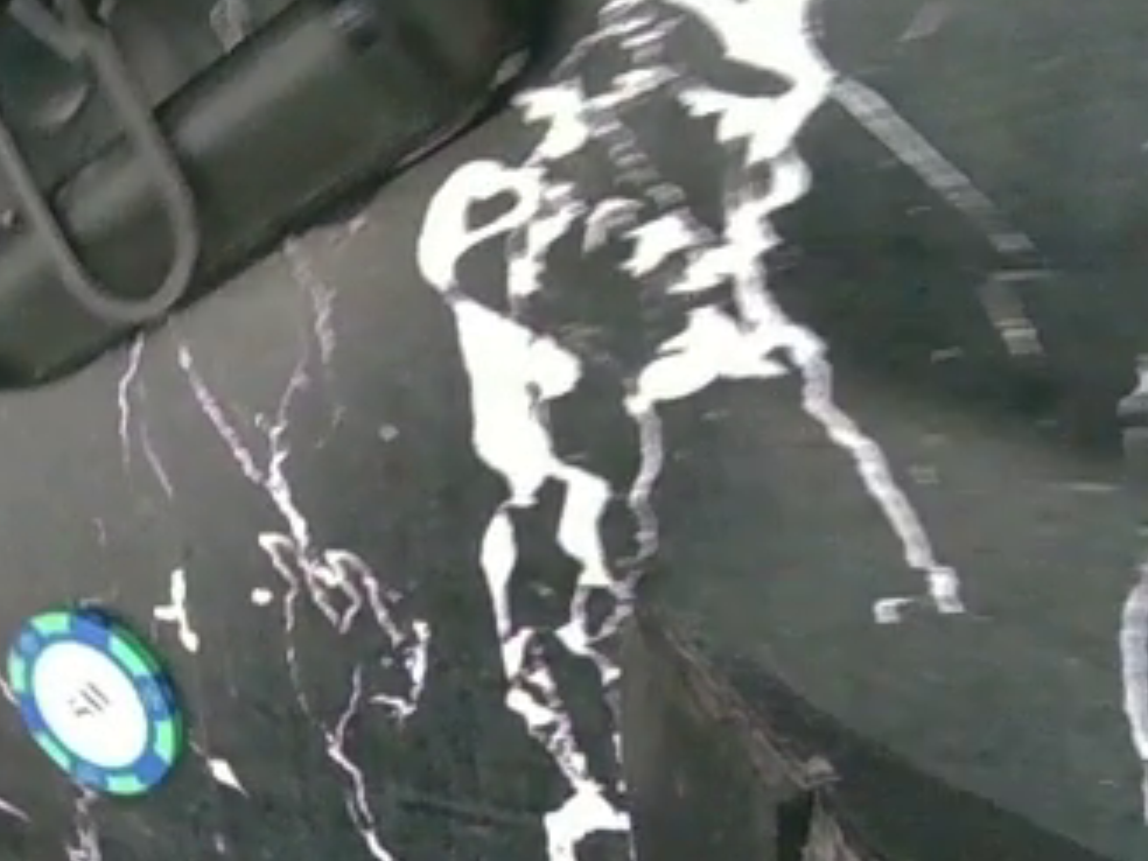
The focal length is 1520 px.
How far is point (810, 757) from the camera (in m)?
0.10
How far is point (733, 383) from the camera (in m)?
0.21
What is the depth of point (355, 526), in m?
0.25
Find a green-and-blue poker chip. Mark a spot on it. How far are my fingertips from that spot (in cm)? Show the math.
Where the fingertips would meet: at (279, 643), depth ≈ 14.9 cm
Green-and-blue poker chip: at (82, 673), depth ≈ 29.4 cm
Ahead = object depth - fingertip depth = 29.4 - 14.9 = 14.5 cm
Right of the fingertips ≈ -4.6 cm
Down from the fingertips ≈ 2.3 cm
Total distance = √(ahead² + right² + down²) = √(14.5² + (-4.6)² + 2.3²) = 15.4 cm
